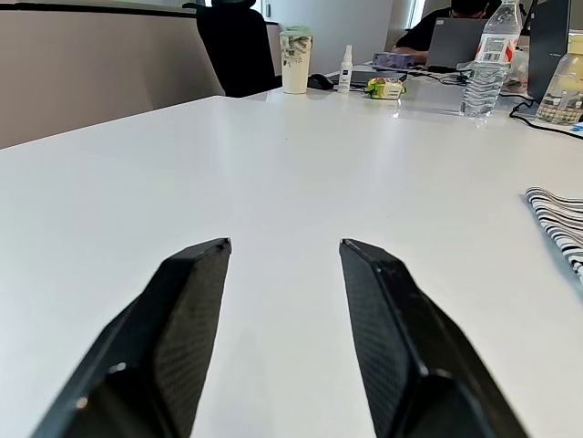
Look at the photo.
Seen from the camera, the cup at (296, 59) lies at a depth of 72.1 centimetres.
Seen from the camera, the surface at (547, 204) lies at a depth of 26.3 centimetres.
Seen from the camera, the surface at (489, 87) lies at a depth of 55.5 centimetres.
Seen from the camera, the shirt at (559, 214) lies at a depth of 25.3 centimetres.
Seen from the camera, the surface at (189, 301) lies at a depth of 6.5 centimetres.
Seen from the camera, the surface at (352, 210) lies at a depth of 27.4 centimetres.
